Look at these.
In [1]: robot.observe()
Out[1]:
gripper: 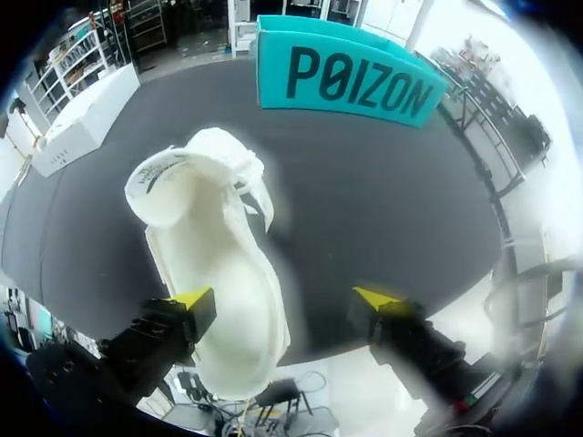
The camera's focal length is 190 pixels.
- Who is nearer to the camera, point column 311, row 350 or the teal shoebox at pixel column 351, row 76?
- Point column 311, row 350.
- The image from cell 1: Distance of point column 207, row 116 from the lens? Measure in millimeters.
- 303 mm.
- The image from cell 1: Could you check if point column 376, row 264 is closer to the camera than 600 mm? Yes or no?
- Yes.
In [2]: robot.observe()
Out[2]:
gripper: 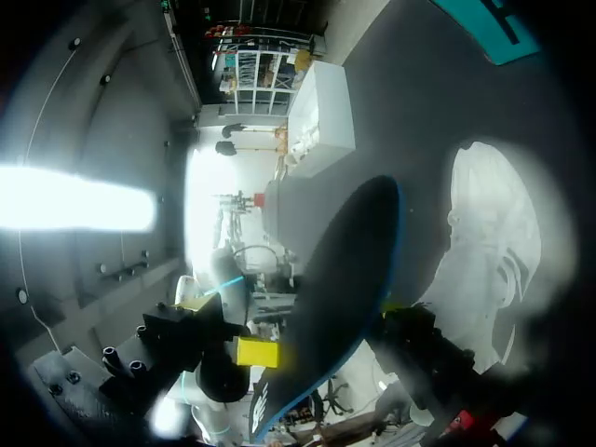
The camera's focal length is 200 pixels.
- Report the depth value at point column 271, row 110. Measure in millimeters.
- 4556 mm.
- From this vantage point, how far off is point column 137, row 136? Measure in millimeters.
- 2483 mm.
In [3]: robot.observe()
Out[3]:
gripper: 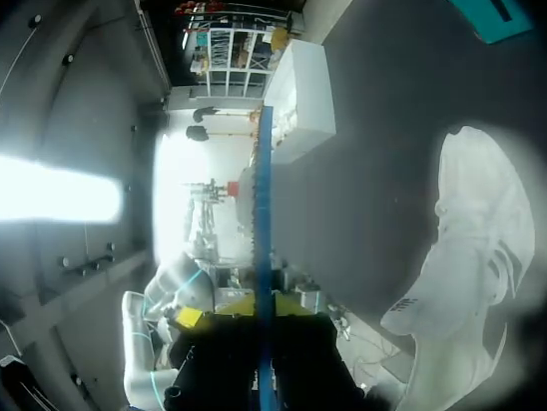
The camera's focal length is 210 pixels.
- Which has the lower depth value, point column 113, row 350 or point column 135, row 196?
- Point column 113, row 350.
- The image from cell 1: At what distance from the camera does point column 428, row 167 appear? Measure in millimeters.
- 309 mm.
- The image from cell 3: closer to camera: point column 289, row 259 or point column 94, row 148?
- Point column 289, row 259.
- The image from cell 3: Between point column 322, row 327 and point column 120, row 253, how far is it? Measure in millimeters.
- 4659 mm.
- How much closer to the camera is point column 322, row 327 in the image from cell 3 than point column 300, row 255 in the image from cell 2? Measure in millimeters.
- 964 mm.
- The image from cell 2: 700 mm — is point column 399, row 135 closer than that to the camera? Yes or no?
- Yes.
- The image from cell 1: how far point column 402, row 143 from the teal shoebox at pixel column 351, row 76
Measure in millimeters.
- 171 mm.
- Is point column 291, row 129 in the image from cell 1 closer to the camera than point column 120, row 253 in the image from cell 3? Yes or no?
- Yes.
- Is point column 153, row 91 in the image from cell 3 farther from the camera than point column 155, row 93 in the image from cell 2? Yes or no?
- Yes.
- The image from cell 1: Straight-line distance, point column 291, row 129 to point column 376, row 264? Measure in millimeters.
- 248 mm.
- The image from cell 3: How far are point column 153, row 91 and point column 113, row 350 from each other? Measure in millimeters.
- 5564 mm.
